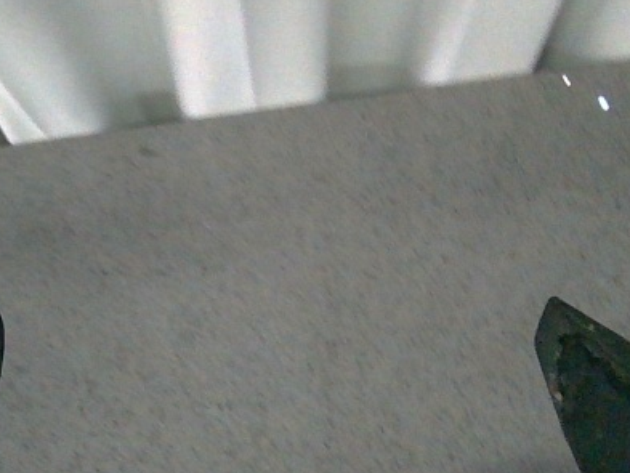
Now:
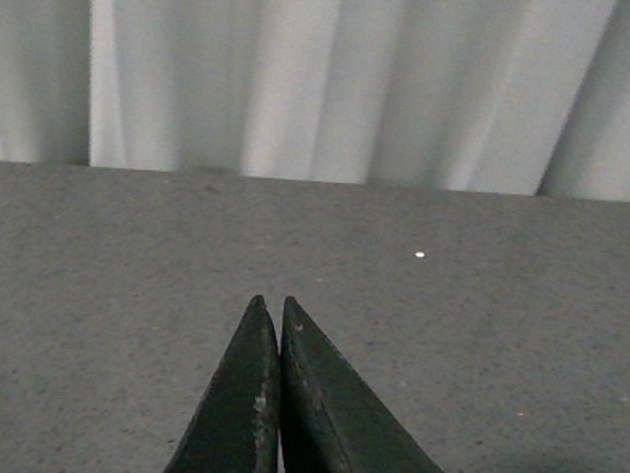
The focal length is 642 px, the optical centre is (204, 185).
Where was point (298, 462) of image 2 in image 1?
on the gripper
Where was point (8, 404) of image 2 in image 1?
out of view
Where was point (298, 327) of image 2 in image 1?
on the gripper
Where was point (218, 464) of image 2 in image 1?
on the gripper
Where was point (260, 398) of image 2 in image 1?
on the gripper
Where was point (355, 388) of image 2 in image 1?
on the gripper
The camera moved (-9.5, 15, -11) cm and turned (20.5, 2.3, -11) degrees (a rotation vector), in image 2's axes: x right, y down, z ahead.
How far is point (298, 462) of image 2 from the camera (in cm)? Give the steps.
In image 1: it moves with the camera, so can't triangulate
Depth by eye ≈ 8.1 cm
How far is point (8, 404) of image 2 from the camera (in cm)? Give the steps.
In image 1: out of view, so can't triangulate
Depth by eye ≈ 40.0 cm
